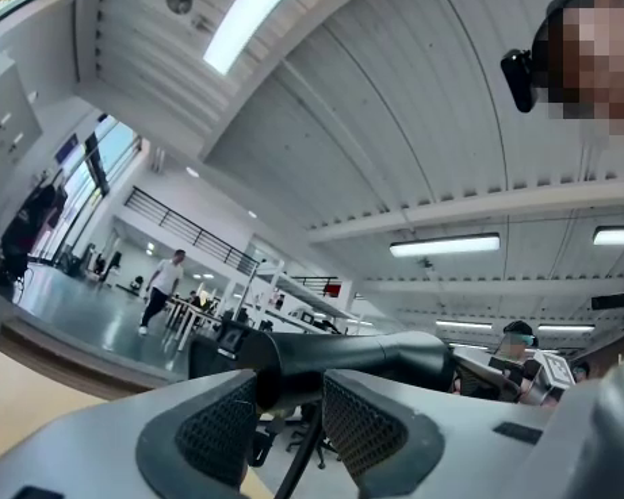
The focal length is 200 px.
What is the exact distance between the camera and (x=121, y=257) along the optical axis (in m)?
4.493

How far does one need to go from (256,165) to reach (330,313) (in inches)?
100.55

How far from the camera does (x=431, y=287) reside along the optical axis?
345.2 cm

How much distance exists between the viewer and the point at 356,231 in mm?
2648

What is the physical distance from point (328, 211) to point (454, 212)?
4.869 ft

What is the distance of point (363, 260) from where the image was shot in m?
3.618

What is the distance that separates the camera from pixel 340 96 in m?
1.401

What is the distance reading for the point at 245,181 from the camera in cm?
259.7

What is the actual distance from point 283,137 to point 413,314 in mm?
4511

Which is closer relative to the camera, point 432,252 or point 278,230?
point 432,252

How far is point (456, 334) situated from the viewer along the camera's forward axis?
3.865 meters

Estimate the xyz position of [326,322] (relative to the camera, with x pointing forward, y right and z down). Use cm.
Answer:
(304.5, 24.5, 112.6)

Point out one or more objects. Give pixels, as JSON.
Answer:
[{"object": "black tube", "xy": [352, 360]}]

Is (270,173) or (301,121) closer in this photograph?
(301,121)

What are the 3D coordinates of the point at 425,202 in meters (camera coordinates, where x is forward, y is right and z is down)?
(2.060, 1.203, -0.513)

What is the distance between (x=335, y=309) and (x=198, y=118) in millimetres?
3126

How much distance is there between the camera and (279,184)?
2.529 metres

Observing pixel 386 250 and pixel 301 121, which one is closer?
pixel 301 121
